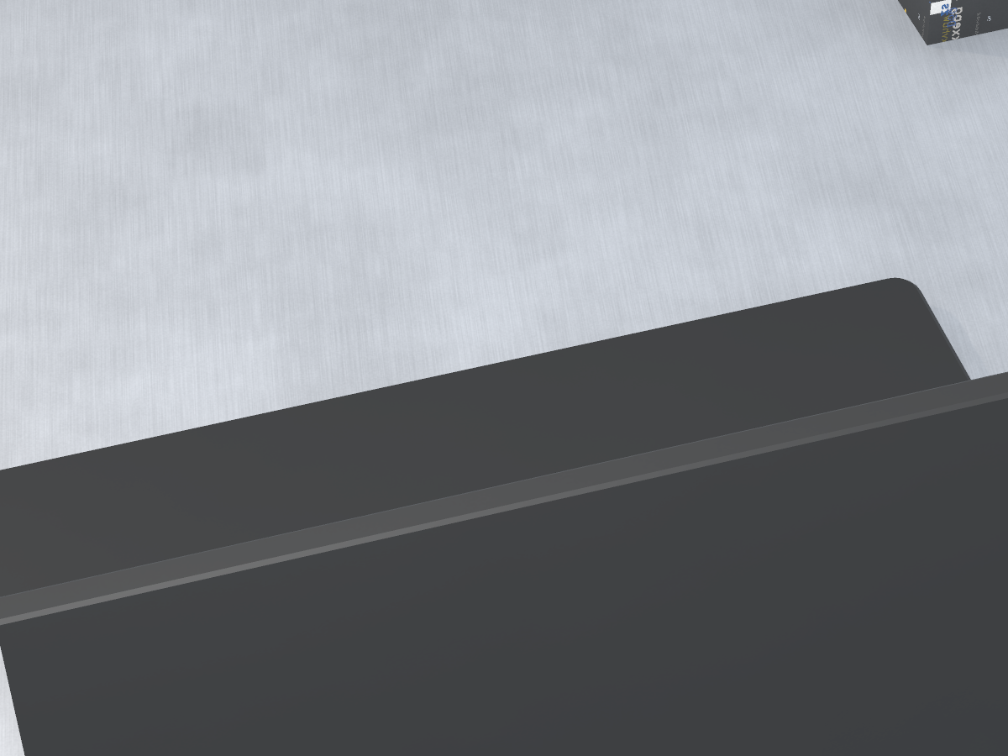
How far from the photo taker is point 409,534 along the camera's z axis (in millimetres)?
703

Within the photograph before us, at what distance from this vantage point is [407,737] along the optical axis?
2.523 ft

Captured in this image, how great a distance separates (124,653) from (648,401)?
350mm

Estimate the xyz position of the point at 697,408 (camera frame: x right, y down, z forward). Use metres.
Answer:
(0.067, 0.011, 1.018)

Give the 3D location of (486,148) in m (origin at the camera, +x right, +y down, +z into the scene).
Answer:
(-0.007, -0.089, 1.137)

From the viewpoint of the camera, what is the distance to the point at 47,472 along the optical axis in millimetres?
1004

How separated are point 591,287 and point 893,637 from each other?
30.8 cm

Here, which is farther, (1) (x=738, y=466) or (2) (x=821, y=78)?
(2) (x=821, y=78)

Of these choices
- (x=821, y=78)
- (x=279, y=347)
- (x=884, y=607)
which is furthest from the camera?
(x=821, y=78)

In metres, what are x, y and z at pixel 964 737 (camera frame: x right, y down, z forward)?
(0.133, 0.104, 0.852)

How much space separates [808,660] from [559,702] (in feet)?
0.233

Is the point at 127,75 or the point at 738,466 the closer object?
the point at 738,466

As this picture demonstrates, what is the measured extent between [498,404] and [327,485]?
2.71 inches

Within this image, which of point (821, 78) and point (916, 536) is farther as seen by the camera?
point (821, 78)

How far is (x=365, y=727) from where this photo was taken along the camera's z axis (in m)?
0.760

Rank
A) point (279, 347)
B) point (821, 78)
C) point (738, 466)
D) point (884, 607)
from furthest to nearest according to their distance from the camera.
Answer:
point (821, 78)
point (279, 347)
point (884, 607)
point (738, 466)

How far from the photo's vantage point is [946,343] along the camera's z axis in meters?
1.038

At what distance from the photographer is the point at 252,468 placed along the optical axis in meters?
1.003

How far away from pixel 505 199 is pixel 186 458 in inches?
7.13

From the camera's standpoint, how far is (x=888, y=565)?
2.532 ft

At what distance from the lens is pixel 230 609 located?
2.313 ft

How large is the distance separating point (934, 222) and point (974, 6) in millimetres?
114

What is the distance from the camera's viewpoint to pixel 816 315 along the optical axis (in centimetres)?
105.0
